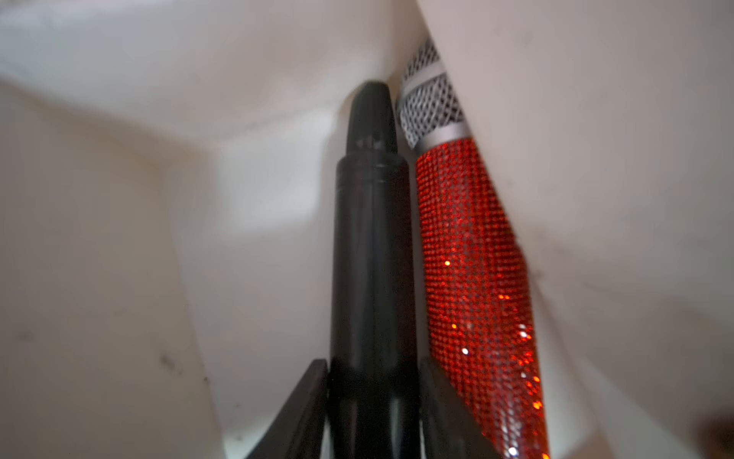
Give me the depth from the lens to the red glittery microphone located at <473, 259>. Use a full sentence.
The red glittery microphone located at <473, 259> sits about 0.088 meters away.
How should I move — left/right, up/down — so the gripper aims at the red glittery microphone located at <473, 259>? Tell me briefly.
Move the gripper 0.035 meters right and 0.039 meters up.
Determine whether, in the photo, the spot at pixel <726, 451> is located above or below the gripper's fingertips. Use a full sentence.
In the photo, the spot at pixel <726, 451> is below the gripper's fingertips.
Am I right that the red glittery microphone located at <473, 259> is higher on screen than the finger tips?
Yes.
